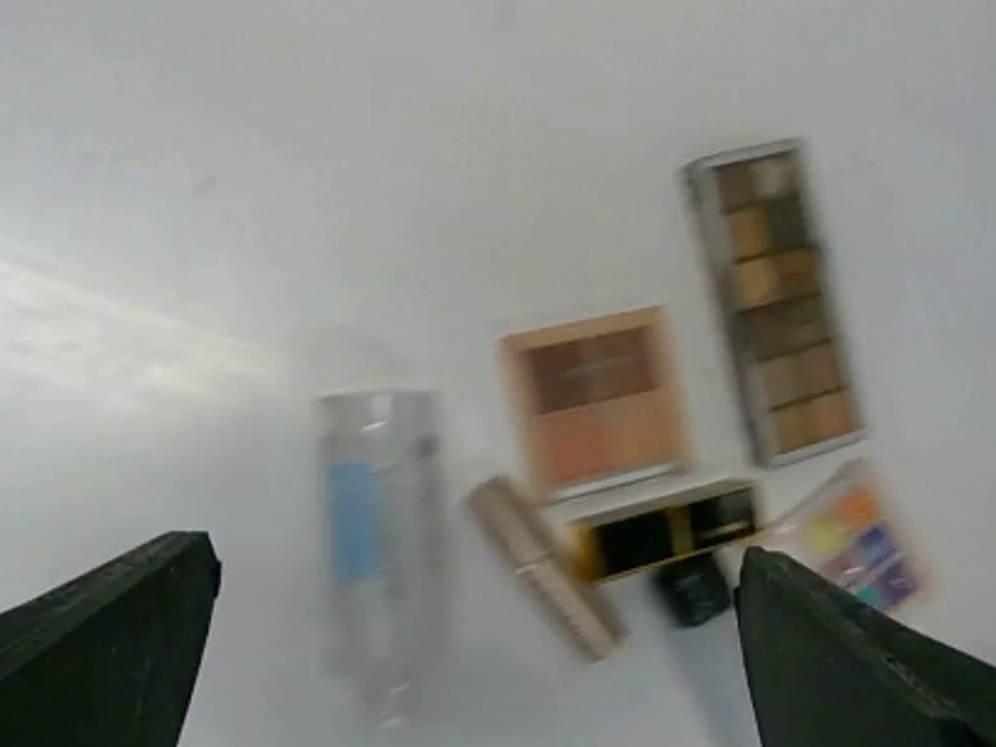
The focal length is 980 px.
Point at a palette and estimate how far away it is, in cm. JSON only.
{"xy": [748, 197], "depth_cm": 40.3}
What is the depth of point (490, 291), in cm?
37.7
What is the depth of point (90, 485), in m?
0.338
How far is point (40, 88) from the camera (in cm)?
33.1
